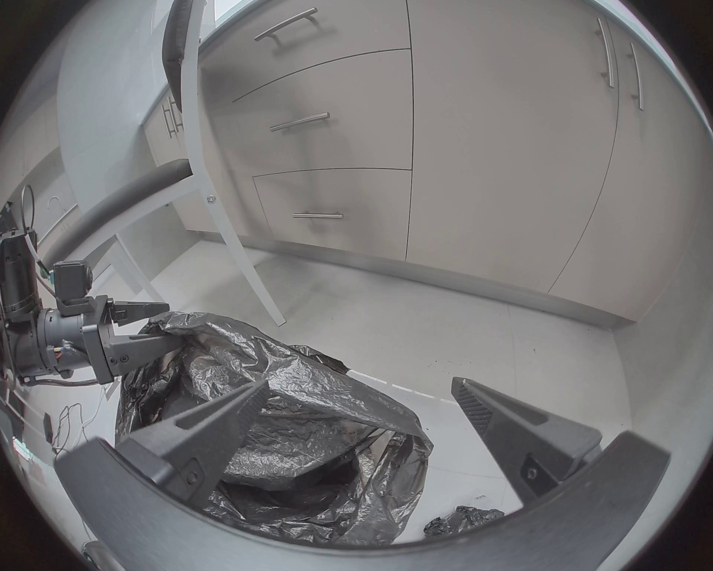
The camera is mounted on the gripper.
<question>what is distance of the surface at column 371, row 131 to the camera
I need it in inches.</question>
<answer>About 11.9 in</answer>
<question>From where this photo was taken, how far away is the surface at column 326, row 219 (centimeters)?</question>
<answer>About 49.0 cm</answer>
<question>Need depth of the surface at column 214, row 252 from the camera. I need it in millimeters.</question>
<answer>About 855 mm</answer>
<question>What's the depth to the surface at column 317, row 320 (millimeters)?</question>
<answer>About 510 mm</answer>
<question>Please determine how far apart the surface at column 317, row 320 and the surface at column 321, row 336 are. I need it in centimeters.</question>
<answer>About 5.3 cm</answer>
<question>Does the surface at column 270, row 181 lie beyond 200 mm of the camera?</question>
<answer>Yes</answer>
